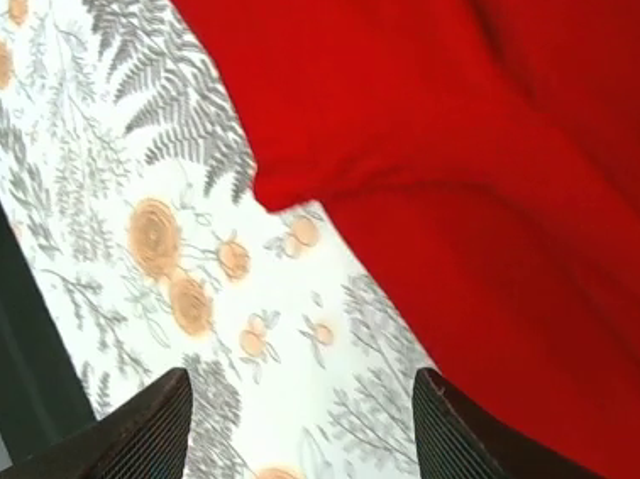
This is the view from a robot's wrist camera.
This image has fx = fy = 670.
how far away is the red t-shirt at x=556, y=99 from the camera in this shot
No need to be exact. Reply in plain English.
The z-distance from the camera to the red t-shirt at x=556, y=99 is 0.19 m.

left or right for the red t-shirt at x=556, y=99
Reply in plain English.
To bring the tool in line with the red t-shirt at x=556, y=99, nudge it right.

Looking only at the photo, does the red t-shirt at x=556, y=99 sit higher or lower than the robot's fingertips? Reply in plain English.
In the photo, the red t-shirt at x=556, y=99 appears higher than the robot's fingertips.

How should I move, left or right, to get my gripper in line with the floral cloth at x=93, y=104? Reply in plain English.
Relative to the gripper, the floral cloth is on the left.

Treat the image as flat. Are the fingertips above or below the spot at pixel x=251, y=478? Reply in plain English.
In the image, the fingertips are above the spot at pixel x=251, y=478.

